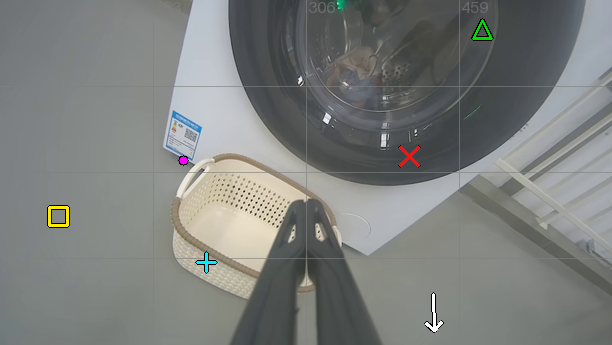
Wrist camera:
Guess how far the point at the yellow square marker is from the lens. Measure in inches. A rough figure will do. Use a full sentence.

The camera sees the point at the yellow square marker at a depth of 16 inches.

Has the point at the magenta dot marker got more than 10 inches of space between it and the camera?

yes

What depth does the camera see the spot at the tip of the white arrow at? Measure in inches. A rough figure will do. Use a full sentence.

The spot at the tip of the white arrow lies at roughly 25 inches from the camera.

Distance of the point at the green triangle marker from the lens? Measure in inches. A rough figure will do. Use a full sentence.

Relative to the camera, the point at the green triangle marker sits at a depth of 14 inches.

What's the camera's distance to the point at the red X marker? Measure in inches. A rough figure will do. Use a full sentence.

The point at the red X marker appears at a camera distance of 17 inches.

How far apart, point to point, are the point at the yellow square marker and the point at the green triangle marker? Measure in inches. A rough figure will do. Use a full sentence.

The distance from the point at the yellow square marker to the point at the green triangle marker is 28 inches.

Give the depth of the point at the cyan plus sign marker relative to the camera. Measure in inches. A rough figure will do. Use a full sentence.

The scene depth at the point at the cyan plus sign marker is 16 inches.

